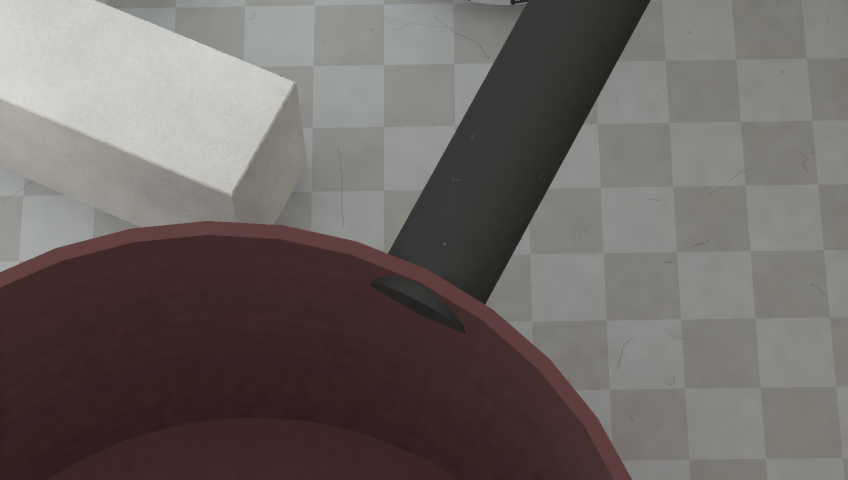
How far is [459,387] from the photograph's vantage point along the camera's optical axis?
475mm

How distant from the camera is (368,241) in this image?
0.552 metres

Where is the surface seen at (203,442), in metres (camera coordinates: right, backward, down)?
(-0.050, -0.527, 0.046)

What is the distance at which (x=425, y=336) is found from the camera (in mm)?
464

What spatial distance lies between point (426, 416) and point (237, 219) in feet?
0.211

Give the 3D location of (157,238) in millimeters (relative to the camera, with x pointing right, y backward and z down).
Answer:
(-51, -448, 0)

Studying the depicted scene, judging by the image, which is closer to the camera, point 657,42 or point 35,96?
point 35,96

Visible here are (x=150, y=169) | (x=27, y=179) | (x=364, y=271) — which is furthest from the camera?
(x=27, y=179)

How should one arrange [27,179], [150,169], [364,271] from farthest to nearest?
[27,179], [150,169], [364,271]

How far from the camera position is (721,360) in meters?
0.538

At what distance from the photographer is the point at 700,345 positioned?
0.540 m

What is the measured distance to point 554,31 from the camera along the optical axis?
0.455m

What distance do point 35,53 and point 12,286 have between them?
3.84 inches

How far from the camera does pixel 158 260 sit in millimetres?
456

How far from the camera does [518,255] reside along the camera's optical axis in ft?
1.805

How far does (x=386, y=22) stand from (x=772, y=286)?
4.59 inches

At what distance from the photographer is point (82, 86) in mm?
525

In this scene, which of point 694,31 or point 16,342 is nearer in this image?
point 16,342

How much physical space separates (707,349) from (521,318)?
4.4 cm

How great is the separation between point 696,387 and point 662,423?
12 millimetres

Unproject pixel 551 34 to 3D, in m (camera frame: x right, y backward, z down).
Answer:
(0.025, -0.455, -0.040)

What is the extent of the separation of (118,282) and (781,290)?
0.167 m
